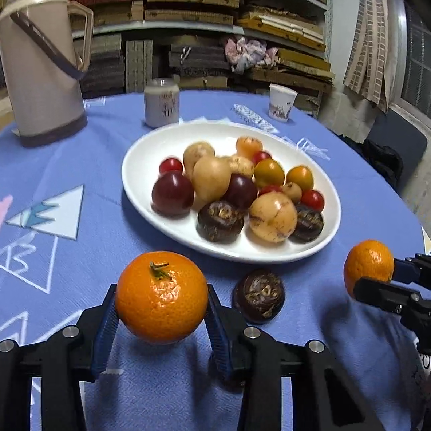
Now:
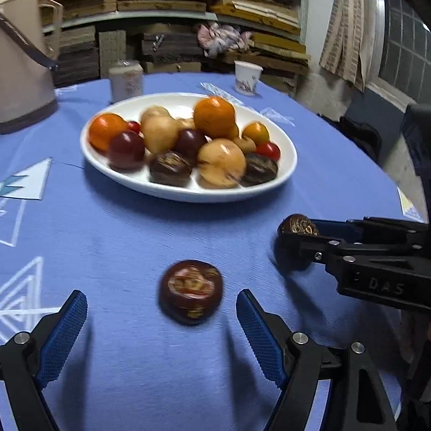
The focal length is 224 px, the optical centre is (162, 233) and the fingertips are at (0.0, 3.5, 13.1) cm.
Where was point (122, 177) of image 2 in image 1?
[172, 231]
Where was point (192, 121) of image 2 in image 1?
[237, 160]
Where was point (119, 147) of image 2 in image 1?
[167, 192]
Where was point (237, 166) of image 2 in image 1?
[291, 226]
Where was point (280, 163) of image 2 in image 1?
[324, 214]
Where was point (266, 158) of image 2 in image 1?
[313, 211]
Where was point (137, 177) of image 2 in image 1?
[186, 230]
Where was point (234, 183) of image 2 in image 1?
[284, 239]
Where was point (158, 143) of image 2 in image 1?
[208, 191]
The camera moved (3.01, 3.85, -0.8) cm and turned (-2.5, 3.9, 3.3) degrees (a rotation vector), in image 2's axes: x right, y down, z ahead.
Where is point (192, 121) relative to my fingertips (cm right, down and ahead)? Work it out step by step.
Same point in image 1: (237, 160)
Lens distortion: too large to triangulate
Depth by eye ≈ 24.4 cm
Right of the camera ≈ 3.6 cm
Down from the camera ≈ -13.4 cm
From the fingertips = (right, down, depth) - fingertips = (3.6, -13.4, 24.4) - (0.0, 3.5, 13.1) = (3.6, -16.9, 11.3) cm
Between the fingers? no
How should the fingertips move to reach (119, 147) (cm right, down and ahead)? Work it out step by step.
Same point in image 1: (167, 192)
Lens distortion: too large to triangulate
Depth by eye ≈ 20.1 cm
Right of the camera ≈ -4.1 cm
Down from the camera ≈ -8.2 cm
From the fingertips = (right, down, depth) - fingertips = (-4.1, -8.2, 20.1) - (0.0, 3.5, 13.1) = (-4.1, -11.7, 7.0) cm
Between the fingers? no
